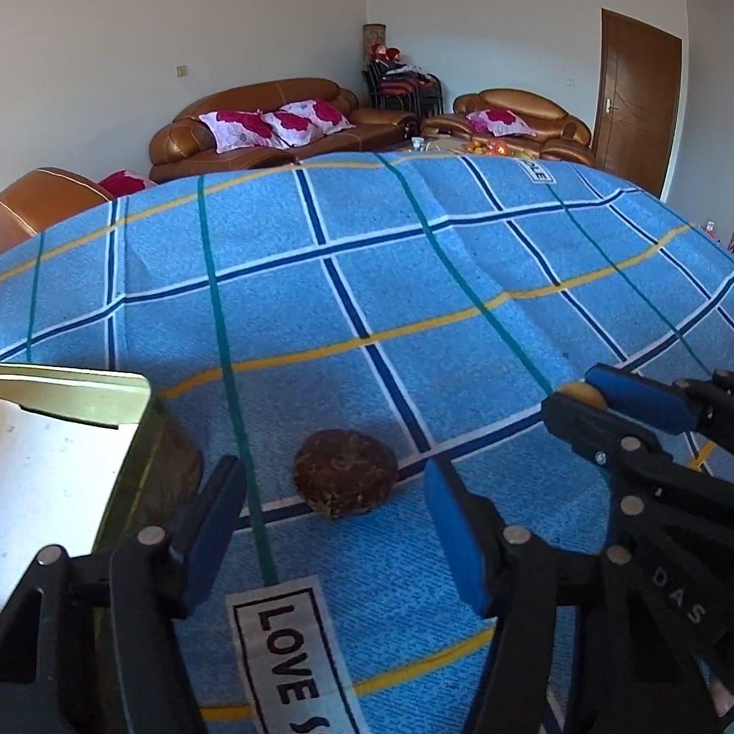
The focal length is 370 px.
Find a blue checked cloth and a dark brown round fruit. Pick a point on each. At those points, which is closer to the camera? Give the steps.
Blue checked cloth: at (412, 301), depth ≈ 22.1 cm
Dark brown round fruit: at (345, 472), depth ≈ 12.9 cm
Compare the depths: 12.9 < 22.1
Closer: dark brown round fruit
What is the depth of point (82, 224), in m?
0.238
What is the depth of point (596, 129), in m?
2.378
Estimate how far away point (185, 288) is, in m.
0.224
